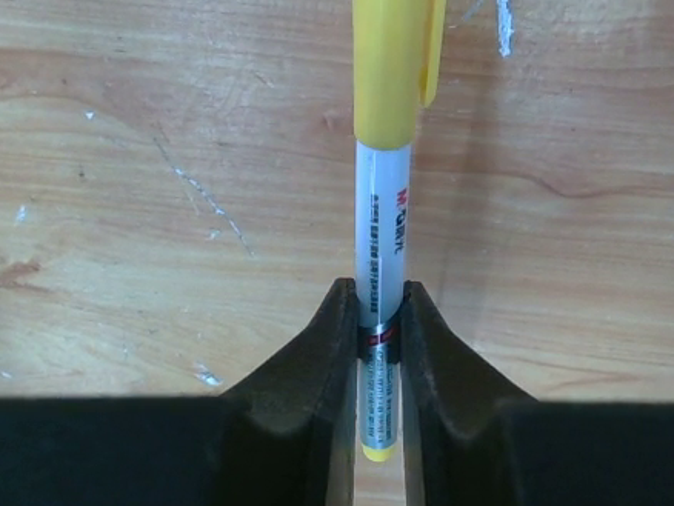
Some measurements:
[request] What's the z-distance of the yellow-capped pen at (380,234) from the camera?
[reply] about 11.5 cm
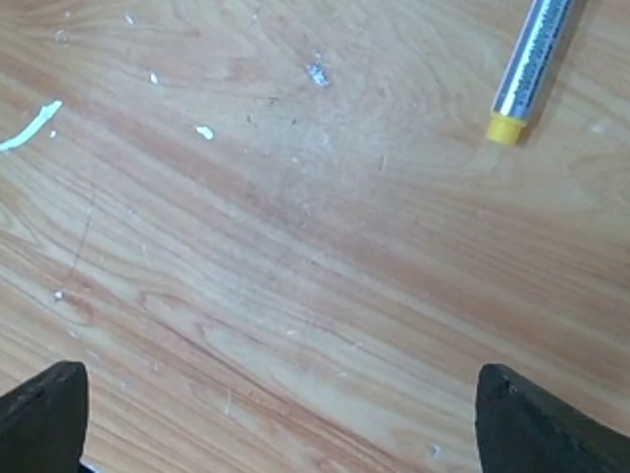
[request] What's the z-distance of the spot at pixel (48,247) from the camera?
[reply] about 28.3 cm
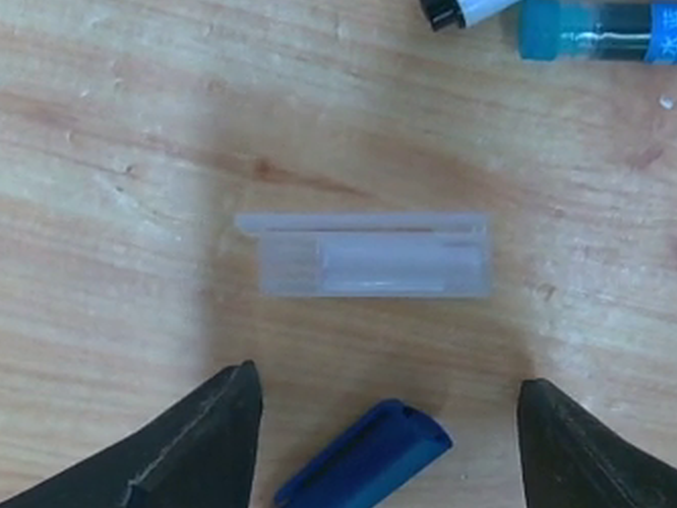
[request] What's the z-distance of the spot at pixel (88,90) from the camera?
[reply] about 13.8 cm
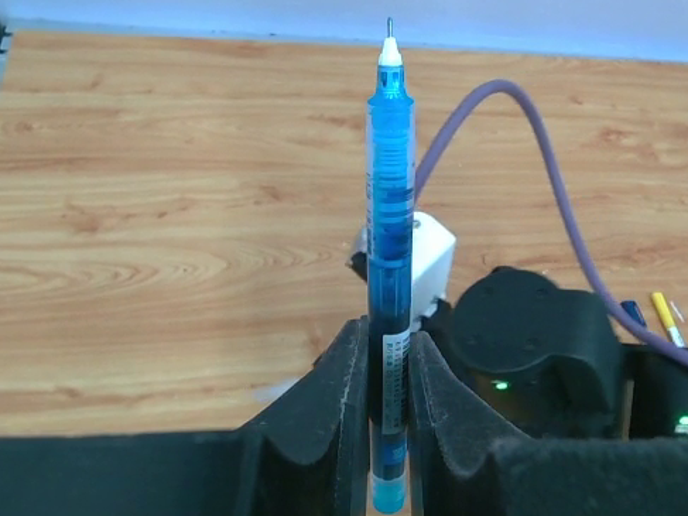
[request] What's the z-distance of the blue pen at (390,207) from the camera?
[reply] about 11.0 cm
